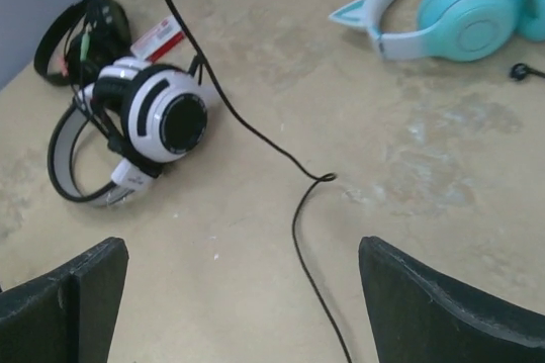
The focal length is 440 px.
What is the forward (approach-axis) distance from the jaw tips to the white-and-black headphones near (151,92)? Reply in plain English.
To be level with the white-and-black headphones near (151,92), the gripper must still advance 273 millimeters.
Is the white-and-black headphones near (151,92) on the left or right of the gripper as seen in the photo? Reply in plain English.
To reach the white-and-black headphones near (151,92), the hand has to go left.
